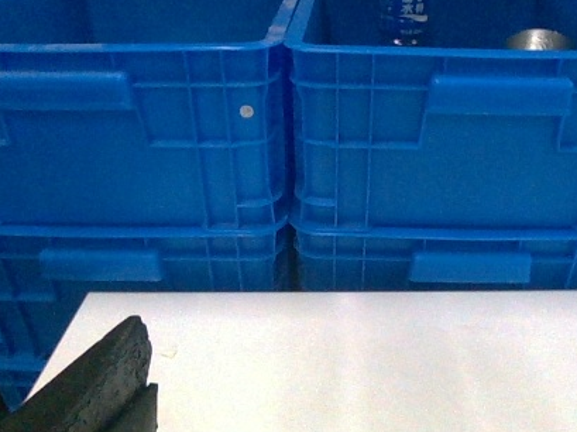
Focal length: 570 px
range to the spot at pixel (357,198): 468 millimeters.
measured depth of the spot at pixel (191,172): 461 millimeters.
measured depth of the spot at pixel (305,148): 452 millimeters.
foreground pick, the spot at pixel (459,403) vs the spot at pixel (478,292): The spot at pixel (459,403).
the spot at pixel (440,386) z-depth: 402 millimeters.
the spot at pixel (539,415) z-depth: 373 millimeters.
